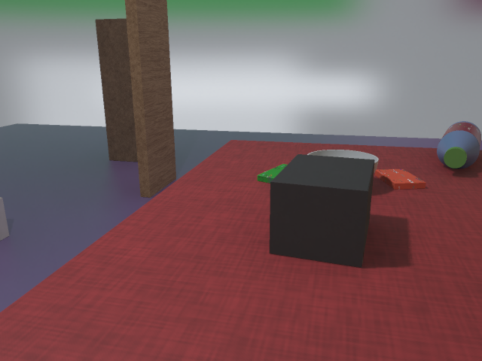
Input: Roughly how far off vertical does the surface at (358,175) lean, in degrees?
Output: 90°
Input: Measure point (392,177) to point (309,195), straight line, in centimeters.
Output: 28 cm
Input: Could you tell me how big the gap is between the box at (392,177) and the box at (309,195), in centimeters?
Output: 13 cm
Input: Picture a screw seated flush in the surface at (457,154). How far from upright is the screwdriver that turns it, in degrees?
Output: 90°
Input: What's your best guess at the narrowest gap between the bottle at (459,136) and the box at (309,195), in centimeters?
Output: 24 cm
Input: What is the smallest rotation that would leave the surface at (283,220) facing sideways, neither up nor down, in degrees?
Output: 0°
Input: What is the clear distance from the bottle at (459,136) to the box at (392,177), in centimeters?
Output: 6 cm
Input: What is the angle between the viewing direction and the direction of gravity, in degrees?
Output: 73°
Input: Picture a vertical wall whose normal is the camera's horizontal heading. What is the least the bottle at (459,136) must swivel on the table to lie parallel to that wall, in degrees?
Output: 60°
